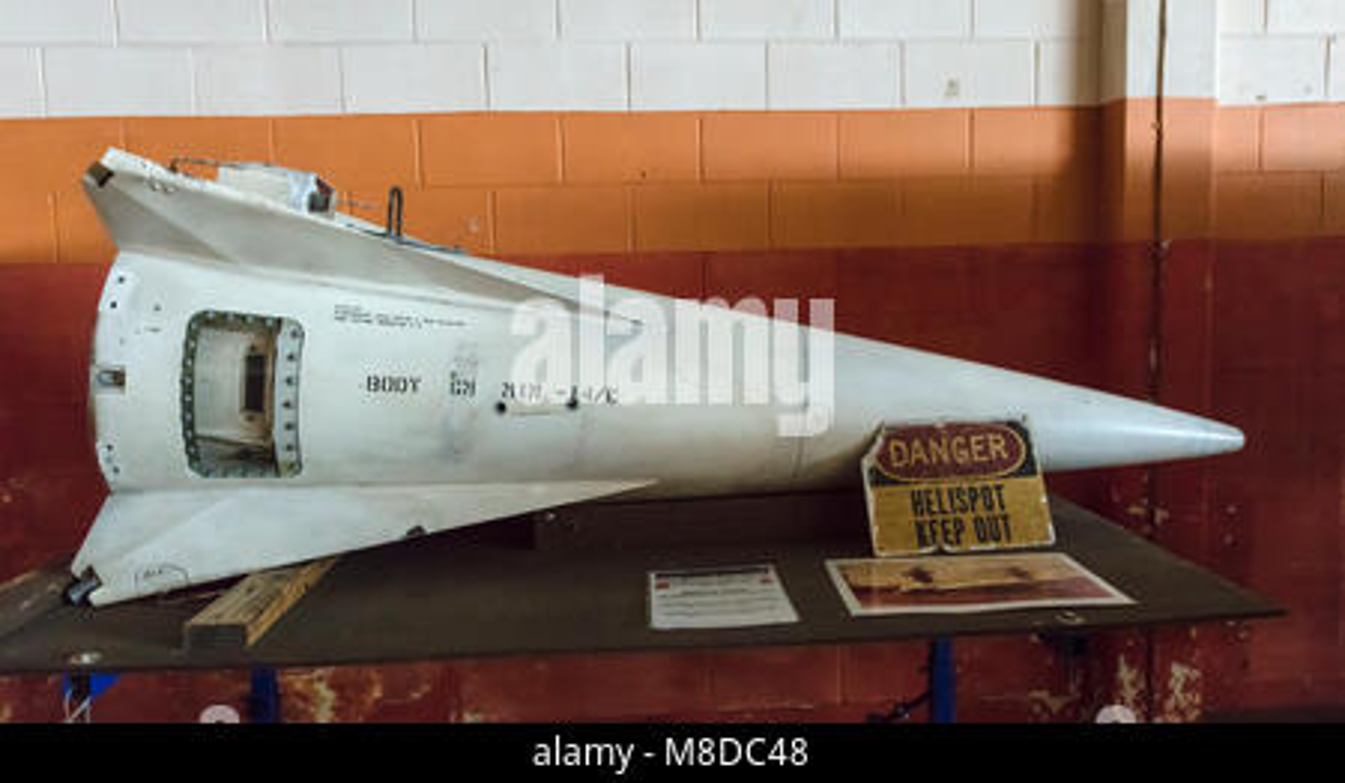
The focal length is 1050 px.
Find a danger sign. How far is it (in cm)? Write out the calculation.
Pixel: (954, 488)
Edges: (865, 485), (1044, 491)
Size in the image = sqrt((1044 - 865)^2 + (491 - 485)^2) = 179 px
Actual size: about 37.2 cm
Distance = focal length * actual size / size in the image = 1050 * 37.2 / 179 = 218.2 cm
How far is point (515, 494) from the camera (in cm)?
222.3
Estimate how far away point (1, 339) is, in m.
2.836
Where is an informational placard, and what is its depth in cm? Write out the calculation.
Pixel: (969, 584)
Edges: (832, 581), (1131, 602)
Size in the image = sqrt((1131 - 832)^2 + (602 - 581)^2) = 300 px
Actual size: about 57.1 cm
Distance = focal length * actual size / size in the image = 1050 * 57.1 / 300 = 199.8 cm
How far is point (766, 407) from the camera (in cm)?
223.7
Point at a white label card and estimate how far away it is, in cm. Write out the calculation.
Pixel: (718, 599)
Edges: (650, 599), (787, 596)
Size in the image = sqrt((787 - 650)^2 + (599 - 596)^2) = 137 px
Actual size: about 25.9 cm
Distance = focal length * actual size / size in the image = 1050 * 25.9 / 137 = 198.5 cm
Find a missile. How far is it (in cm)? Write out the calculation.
Pixel: (467, 384)
Edges: (91, 375), (1238, 437)
Size in the image = sqrt((1238 - 91)^2 + (437 - 375)^2) = 1149 px
Actual size: about 235.5 cm
Distance = focal length * actual size / size in the image = 1050 * 235.5 / 1149 = 215.2 cm
